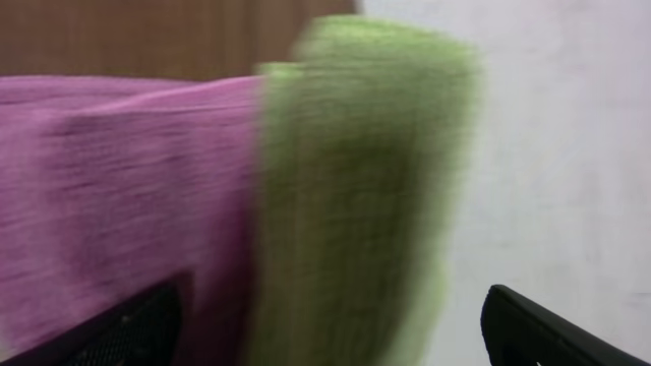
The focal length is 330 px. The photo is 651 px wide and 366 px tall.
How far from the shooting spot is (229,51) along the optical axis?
0.19 metres

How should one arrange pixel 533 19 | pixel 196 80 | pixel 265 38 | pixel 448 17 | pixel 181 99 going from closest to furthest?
1. pixel 181 99
2. pixel 196 80
3. pixel 265 38
4. pixel 533 19
5. pixel 448 17

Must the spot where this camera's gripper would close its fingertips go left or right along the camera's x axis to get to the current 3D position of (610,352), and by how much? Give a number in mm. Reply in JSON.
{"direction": "right", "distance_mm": 52}

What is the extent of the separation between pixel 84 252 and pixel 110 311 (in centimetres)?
2.6

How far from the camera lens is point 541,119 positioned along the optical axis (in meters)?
0.24

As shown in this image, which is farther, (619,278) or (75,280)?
(619,278)

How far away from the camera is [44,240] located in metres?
0.09

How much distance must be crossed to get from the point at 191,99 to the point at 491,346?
120 millimetres

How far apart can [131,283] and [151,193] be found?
0.03m

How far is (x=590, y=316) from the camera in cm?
23.9

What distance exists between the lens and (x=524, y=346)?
7.6cm

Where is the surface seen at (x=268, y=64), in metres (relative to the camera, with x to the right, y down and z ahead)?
(-0.038, -0.074, 0.206)

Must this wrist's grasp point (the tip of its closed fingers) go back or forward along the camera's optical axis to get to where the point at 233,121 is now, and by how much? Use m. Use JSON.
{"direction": "forward", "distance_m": 0.022}

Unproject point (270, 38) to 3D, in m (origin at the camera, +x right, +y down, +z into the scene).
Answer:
(-0.037, -0.093, 0.210)

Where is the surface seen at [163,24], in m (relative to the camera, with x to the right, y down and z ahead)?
(-0.082, -0.079, 0.163)

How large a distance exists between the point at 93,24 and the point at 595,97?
0.973ft

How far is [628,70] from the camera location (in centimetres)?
21.3

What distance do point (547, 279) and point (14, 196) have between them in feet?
1.02

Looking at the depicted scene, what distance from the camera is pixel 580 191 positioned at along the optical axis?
0.23 m

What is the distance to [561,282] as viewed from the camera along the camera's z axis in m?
0.25

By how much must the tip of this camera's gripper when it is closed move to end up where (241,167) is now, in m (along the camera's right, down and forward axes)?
(-0.030, -0.039, 0.022)

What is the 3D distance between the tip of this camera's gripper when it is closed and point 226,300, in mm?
36

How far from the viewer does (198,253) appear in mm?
105

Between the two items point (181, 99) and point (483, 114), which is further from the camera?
point (483, 114)

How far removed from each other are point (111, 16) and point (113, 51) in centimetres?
1.6

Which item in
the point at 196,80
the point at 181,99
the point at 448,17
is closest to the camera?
the point at 181,99

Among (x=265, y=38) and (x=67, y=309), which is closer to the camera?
(x=67, y=309)
